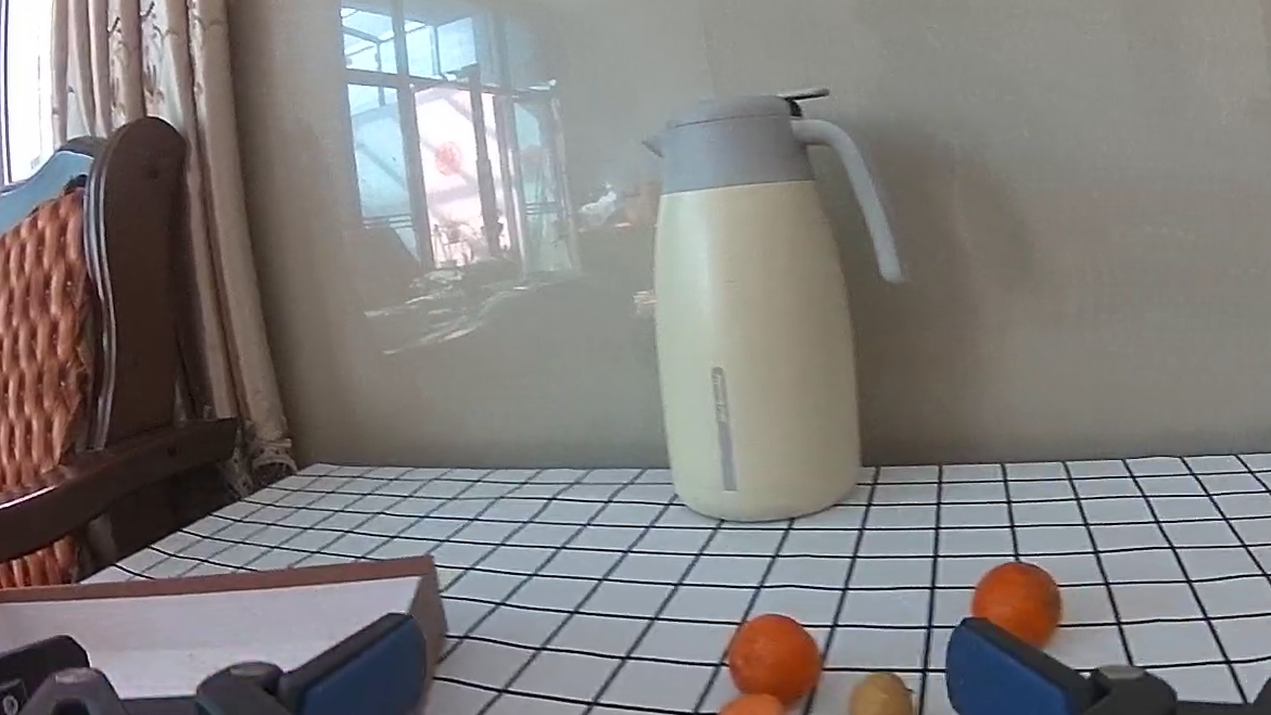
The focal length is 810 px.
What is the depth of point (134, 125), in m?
0.644
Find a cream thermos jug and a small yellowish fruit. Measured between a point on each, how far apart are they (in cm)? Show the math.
Cream thermos jug: pixel (759, 314), depth ≈ 48.7 cm
Small yellowish fruit: pixel (881, 701), depth ≈ 28.4 cm
Difference in the image plane ≈ 17.4 cm
Depth difference = 48.7 - 28.4 = 20.3 cm
Total distance = √(difference in the image plane² + depth difference²) = √(17.4² + 20.3²) = 26.7 cm
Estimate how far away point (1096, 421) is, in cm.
55.9
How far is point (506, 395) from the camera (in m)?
0.720
